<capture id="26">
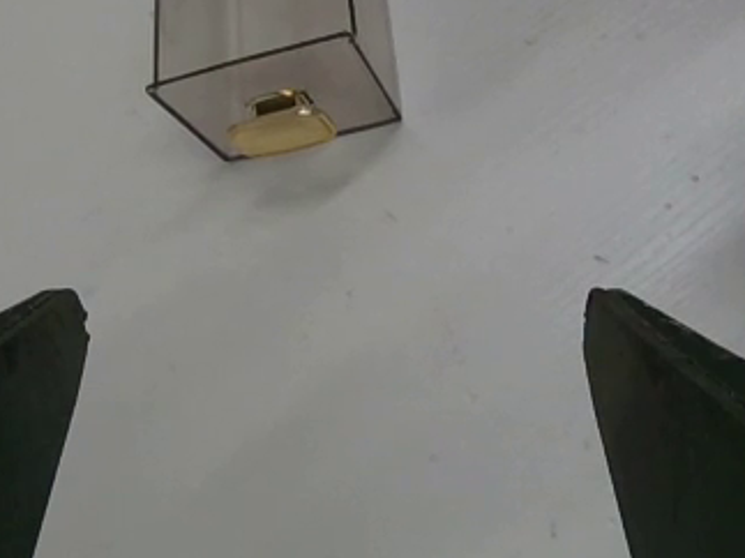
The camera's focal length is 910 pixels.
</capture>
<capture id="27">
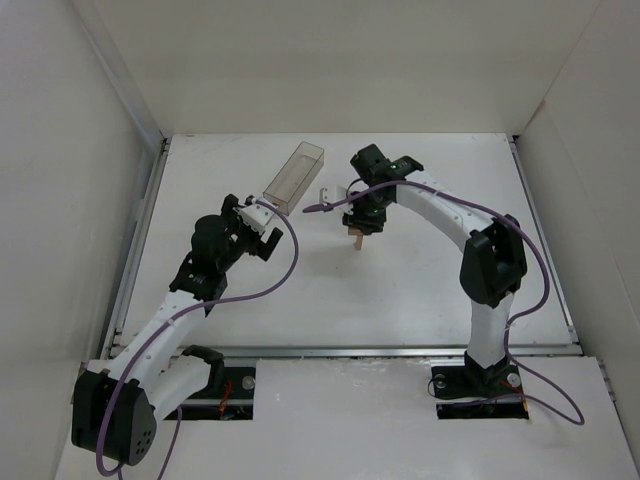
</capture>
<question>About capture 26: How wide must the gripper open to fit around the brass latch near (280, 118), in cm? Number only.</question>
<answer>2.2</answer>
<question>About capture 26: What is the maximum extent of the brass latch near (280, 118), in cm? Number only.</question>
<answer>3.7</answer>
